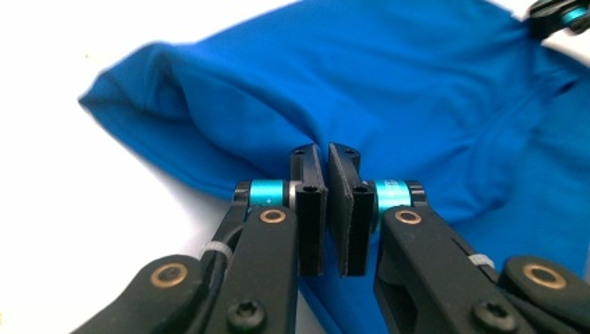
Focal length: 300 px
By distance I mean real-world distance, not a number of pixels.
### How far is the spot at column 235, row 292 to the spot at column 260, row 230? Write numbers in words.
two centimetres

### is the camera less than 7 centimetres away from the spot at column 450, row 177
no

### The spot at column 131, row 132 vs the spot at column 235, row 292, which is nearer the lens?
the spot at column 235, row 292

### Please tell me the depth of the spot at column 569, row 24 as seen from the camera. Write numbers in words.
twenty-five centimetres

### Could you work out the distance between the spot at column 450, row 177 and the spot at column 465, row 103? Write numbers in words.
seven centimetres

